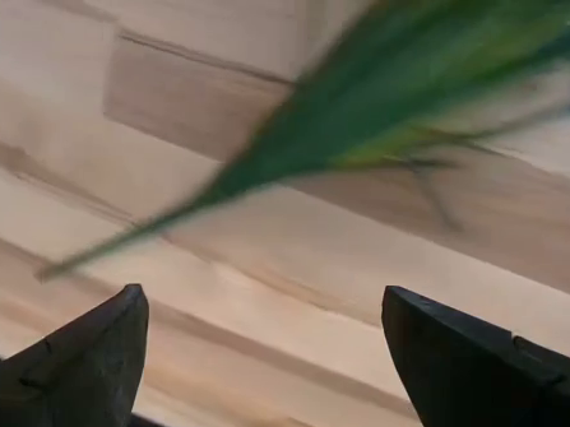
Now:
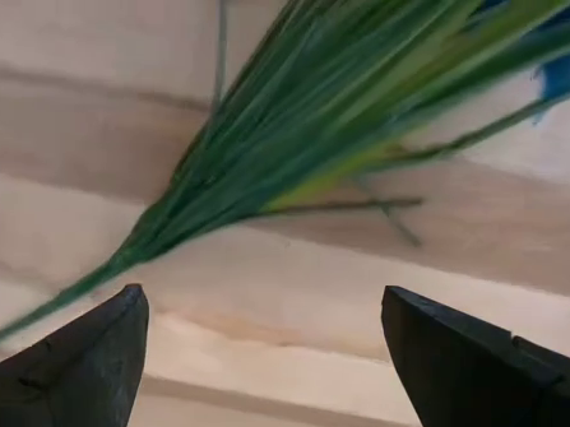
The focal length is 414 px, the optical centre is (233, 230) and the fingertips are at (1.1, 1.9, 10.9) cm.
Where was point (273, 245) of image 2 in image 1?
[325, 212]
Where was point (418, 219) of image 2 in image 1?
[458, 206]
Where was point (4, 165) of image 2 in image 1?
[115, 113]
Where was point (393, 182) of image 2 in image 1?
[440, 168]
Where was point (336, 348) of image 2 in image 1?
[364, 318]
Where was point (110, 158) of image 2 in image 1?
[201, 117]
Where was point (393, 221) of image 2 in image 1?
[436, 204]
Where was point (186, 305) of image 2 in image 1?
[241, 256]
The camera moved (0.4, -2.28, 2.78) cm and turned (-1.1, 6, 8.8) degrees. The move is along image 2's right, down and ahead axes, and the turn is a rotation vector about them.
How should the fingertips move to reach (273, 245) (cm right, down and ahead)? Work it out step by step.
Same point in image 1: (325, 212)
Lens distortion: small
Corrected for the turn = (325, 212) rotated by (1.1, -6, -8.8) degrees = (276, 194)
Parallax in y = 194 - 245 = -51 px
Pixels from centre = 194 - 230 = -36 px
Depth = (focal length × move down - pixels from centre × move ahead) / parallax = (414 × (-2.28) - (-36) × 2.78) / (-51) = (-943.92 - (-100.08)) / (-51) = -843.84 / (-51) = 16.5 cm
Right of the camera = (x - centre x) × depth / focal length = (273 - 233) × 16.5 / 414 = 1.6 cm
Down from the camera = (y - centre y) × depth / focal length = (245 - 230) × 16.5 / 414 = 0.6 cm
Offset = (right, down, depth) - fingertips = (1.6, 0.6, 16.5) - (1.1, 1.9, 10.9) = (0.5, -1.3, 5.6) cm
Would closing now pinch that exact spot? no
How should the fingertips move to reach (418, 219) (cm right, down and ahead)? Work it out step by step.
Same point in image 1: (458, 206)
Lens distortion: small
Corrected for the turn = (458, 206) rotated by (1.1, -6, -8.8) degrees = (399, 170)
Parallax in y = 170 - 219 = -49 px
Pixels from centre = 170 - 230 = -60 px
Depth = (focal length × move down - pixels from centre × move ahead) / parallax = (414 × (-2.28) - (-60) × 2.78) / (-49) = (-943.92 - (-166.8)) / (-49) = -777.12 / (-49) = 15.9 cm
Right of the camera = (x - centre x) × depth / focal length = (418 - 233) × 15.9 / 414 = 7.1 cm
Down from the camera = (y - centre y) × depth / focal length = (219 - 230) × 15.9 / 414 = -0.4 cm
Offset = (right, down, depth) - fingertips = (7.1, -0.4, 15.9) - (1.1, 1.9, 10.9) = (6.0, -2.3, 5.0) cm
Would closing now pinch that exact spot? no
